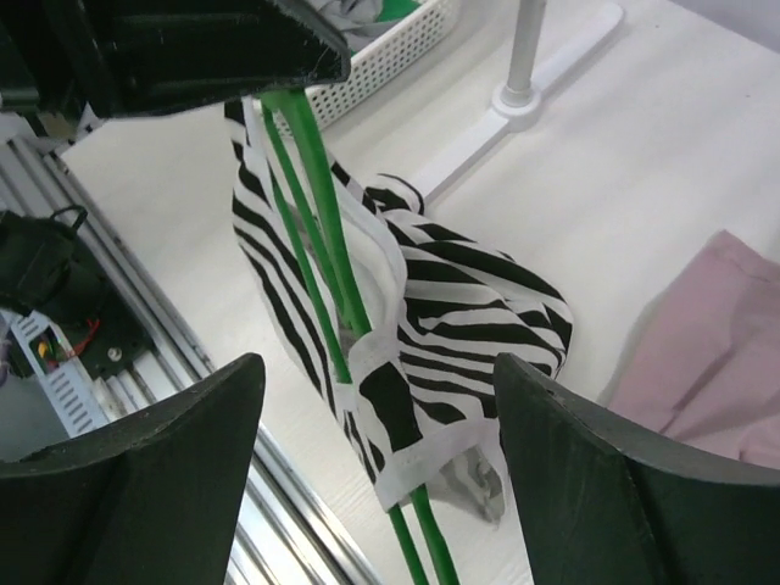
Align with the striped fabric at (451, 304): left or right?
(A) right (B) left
A
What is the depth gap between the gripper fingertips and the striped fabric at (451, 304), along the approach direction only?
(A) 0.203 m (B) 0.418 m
A
